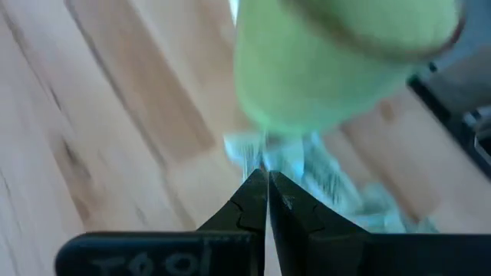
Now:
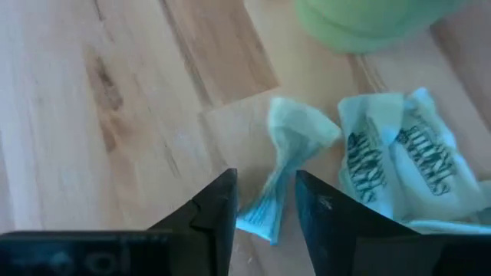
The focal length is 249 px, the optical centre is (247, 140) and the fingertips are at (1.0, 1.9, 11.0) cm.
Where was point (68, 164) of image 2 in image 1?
[46, 239]
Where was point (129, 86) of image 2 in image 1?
[95, 163]
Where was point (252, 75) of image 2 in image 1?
[198, 139]
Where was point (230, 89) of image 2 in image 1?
[181, 152]
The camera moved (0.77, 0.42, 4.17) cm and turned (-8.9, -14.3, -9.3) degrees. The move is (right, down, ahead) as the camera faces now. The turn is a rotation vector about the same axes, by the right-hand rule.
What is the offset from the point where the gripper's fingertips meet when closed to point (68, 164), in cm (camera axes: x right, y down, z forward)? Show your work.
In image 1: (46, 239)
Lens distortion: small
With the camera's turn undone = (46, 239) rotated by (8.9, 14.3, 9.3) degrees = (130, 163)
Shift in x = 130 - 68 = 62 px
Pixels from centre = 130 - 247 = -117 px
Depth = (focal length × move right - pixels from centre × move ahead) / shift = (249 × 0.77 - (-117) × 4.17) / 62 = (191.73 - (-487.89)) / 62 = 679.62 / 62 = 11.0 cm
Right of the camera = (x - centre x) × depth / focal length = (68 - 247) × 11.0 / 249 = -7.9 cm
Down from the camera = (y - centre y) × depth / focal length = (164 - 140) × 11.0 / 249 = 1.1 cm
From the fingertips = (right, down, depth) - fingertips = (-7.9, 1.1, 11.0) - (1.0, 1.9, 11.0) = (-8.9, -0.8, 0.0) cm
Is that point where the fingertips would close? no
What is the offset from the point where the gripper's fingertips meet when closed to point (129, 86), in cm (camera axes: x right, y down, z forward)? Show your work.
In image 1: (95, 163)
Lens distortion: small
With the camera's turn undone = (95, 163) rotated by (8.9, 14.3, 9.3) degrees = (171, 106)
Shift in x = 171 - 129 = 42 px
Pixels from centre = 171 - 247 = -76 px
Depth = (focal length × move right - pixels from centre × move ahead) / shift = (249 × 0.77 - (-76) × 4.17) / 42 = (191.73 - (-316.92)) / 42 = 508.65 / 42 = 12.1 cm
Right of the camera = (x - centre x) × depth / focal length = (129 - 247) × 12.1 / 249 = -5.7 cm
Down from the camera = (y - centre y) × depth / focal length = (86 - 140) × 12.1 / 249 = -2.6 cm
From the fingertips = (right, down, depth) - fingertips = (-5.7, -2.6, 12.1) - (1.0, 1.9, 11.0) = (-6.7, -4.5, 1.1) cm
Is that point where the fingertips would close? no
